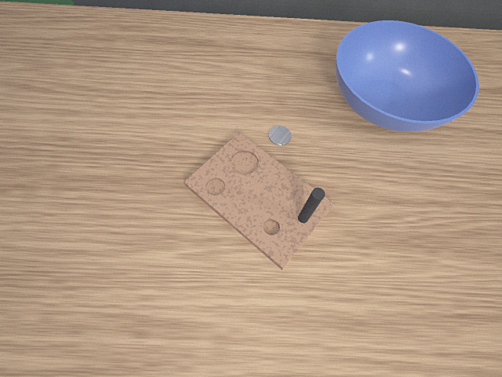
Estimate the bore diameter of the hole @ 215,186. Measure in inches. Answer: 0.7 inches
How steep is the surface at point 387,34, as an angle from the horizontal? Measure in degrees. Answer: 69°
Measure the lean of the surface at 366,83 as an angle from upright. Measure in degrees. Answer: 86°
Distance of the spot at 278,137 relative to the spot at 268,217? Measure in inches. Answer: 3.8 inches
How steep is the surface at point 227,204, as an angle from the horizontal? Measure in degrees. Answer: 0°
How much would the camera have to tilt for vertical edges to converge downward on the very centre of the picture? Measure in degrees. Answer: 25°
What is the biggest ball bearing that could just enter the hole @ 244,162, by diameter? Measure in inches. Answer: 1.1 inches
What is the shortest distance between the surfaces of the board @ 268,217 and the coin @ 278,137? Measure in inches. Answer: 0.7 inches
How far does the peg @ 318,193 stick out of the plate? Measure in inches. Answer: 2.2 inches
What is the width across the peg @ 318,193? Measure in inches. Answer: 0.4 inches
